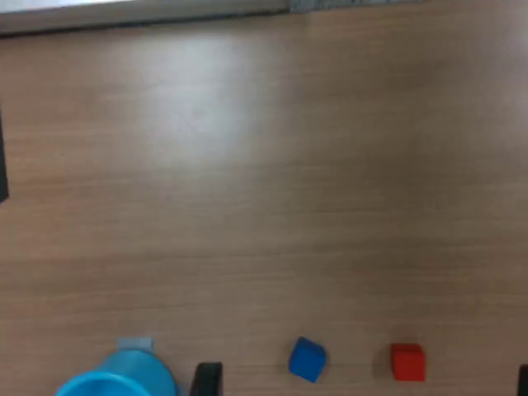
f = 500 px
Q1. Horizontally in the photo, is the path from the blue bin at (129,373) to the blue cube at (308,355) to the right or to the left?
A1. right

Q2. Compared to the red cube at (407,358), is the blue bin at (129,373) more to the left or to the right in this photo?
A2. left

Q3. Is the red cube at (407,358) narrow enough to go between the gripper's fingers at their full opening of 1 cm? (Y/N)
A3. N.

